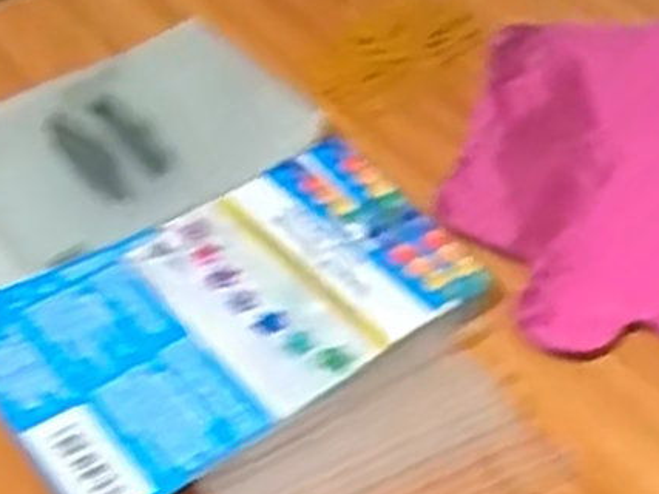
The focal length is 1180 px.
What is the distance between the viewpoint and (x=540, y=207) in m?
0.56

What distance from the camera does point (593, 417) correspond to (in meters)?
0.48

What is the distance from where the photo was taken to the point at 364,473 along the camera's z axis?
1.469ft

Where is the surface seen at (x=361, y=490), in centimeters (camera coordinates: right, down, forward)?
(1.2, 9.0, 44.4)

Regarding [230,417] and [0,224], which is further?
[0,224]

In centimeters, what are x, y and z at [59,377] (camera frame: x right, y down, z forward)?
(-10.7, 5.2, 46.6)

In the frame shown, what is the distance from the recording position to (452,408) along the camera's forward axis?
0.47m

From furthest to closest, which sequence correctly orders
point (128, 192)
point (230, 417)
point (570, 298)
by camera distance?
point (128, 192)
point (570, 298)
point (230, 417)

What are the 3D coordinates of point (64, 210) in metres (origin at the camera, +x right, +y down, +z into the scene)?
(-0.127, -0.017, 0.561)

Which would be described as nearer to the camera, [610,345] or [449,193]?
[610,345]

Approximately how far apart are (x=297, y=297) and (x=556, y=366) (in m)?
0.11

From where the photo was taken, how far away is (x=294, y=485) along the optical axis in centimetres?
44.2

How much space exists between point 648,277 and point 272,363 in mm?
167

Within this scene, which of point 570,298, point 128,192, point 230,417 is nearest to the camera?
point 230,417

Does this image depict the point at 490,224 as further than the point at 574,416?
Yes

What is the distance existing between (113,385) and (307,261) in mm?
101

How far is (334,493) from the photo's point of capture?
442mm

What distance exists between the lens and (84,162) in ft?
1.88

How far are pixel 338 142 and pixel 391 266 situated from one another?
0.08m

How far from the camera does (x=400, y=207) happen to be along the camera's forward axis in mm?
533

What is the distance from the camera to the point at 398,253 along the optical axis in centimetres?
51.6

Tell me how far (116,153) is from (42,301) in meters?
0.11

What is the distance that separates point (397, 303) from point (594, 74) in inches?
7.67
